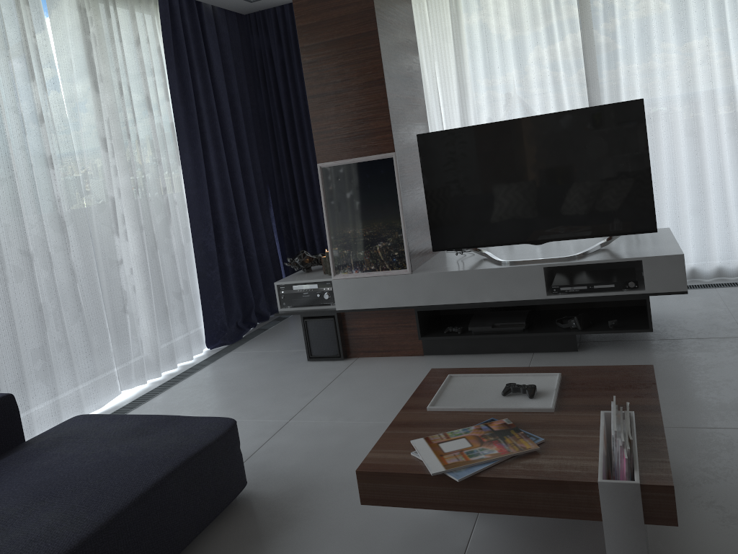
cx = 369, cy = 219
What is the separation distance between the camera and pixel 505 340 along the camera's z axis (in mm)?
3561

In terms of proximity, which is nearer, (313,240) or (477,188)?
(477,188)

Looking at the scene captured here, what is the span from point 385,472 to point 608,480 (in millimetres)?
569

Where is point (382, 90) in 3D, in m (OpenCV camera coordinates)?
(0.08, -0.74, 3.61)

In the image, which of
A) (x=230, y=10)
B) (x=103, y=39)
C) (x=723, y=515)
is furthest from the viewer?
(x=230, y=10)

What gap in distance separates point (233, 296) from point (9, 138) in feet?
6.92

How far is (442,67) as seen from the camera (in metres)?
4.97

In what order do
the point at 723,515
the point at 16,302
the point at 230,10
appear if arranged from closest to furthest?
the point at 723,515 < the point at 16,302 < the point at 230,10

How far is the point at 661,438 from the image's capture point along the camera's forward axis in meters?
1.69

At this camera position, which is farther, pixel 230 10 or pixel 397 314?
pixel 230 10

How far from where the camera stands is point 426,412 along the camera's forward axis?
2.09 meters

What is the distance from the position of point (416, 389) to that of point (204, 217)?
2786 mm

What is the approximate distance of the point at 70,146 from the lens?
11.8 feet

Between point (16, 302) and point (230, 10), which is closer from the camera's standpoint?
point (16, 302)

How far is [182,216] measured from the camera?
4.49 meters

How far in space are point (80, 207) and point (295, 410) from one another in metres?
1.70

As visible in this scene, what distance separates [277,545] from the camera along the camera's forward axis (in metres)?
2.05

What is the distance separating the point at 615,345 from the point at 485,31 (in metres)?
2.53

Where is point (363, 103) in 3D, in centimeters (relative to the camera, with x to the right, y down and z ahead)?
(-3, -67, 367)

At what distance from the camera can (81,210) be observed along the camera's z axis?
11.9ft

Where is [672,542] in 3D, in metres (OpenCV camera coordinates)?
(0.85, 0.90, 1.79)

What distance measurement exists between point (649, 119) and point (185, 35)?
3.38 meters

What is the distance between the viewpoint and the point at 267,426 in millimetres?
3038
